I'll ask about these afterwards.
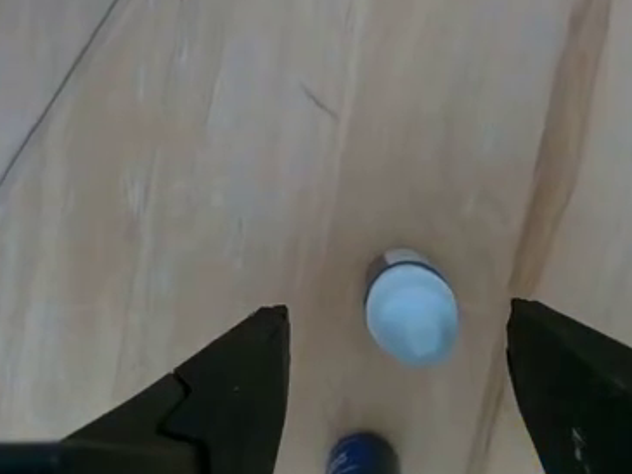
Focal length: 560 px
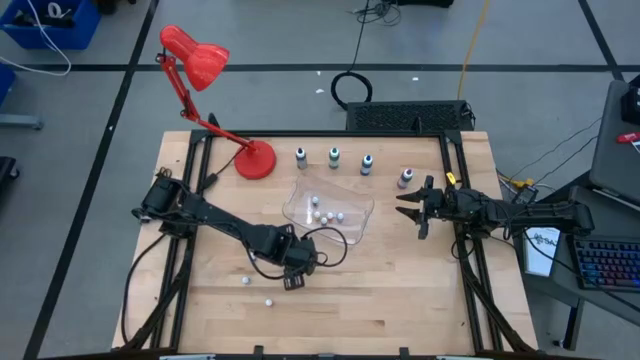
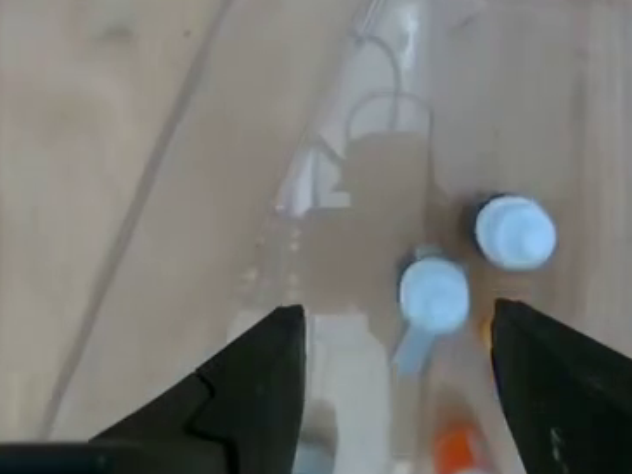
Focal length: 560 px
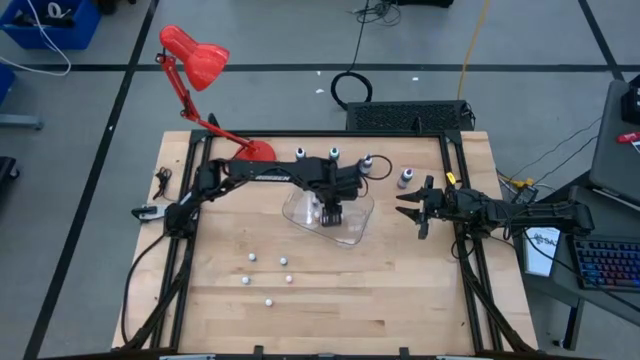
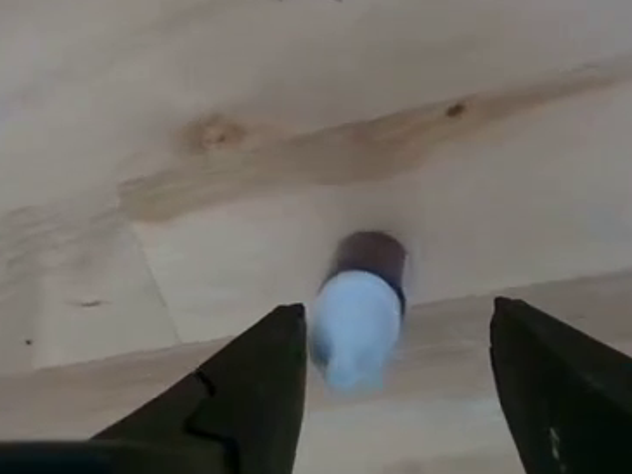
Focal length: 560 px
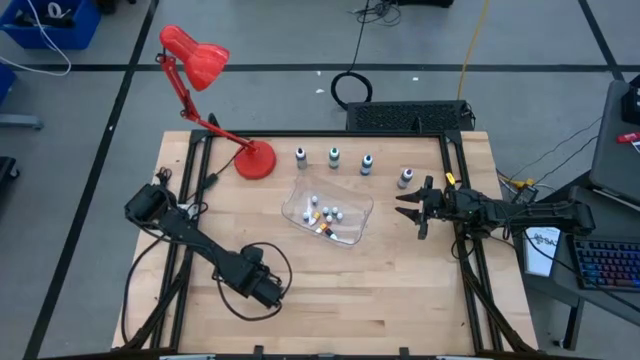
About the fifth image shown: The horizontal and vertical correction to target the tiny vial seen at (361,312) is 0.7 centimeters to the left and 0.5 centimeters up.
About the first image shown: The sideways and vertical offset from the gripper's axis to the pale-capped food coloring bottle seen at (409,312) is 0.2 centimeters to the right and 0.5 centimeters up.
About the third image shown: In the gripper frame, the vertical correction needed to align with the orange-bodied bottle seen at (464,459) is 6.3 centimeters down.
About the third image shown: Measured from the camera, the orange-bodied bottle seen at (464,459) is 15.9 centimeters away.
